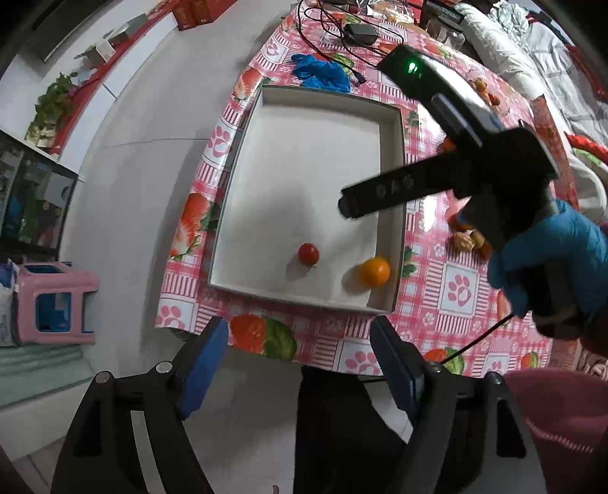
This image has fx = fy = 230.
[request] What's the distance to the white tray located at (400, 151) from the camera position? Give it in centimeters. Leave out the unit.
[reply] 26.5
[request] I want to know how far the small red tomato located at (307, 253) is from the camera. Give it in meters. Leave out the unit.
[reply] 0.254
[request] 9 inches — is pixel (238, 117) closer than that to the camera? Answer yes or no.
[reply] no
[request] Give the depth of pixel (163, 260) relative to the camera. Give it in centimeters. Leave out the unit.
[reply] 81.9
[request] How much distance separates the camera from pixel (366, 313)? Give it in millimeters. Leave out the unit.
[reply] 266
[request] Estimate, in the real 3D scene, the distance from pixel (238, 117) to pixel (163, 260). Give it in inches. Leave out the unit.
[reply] 28.7
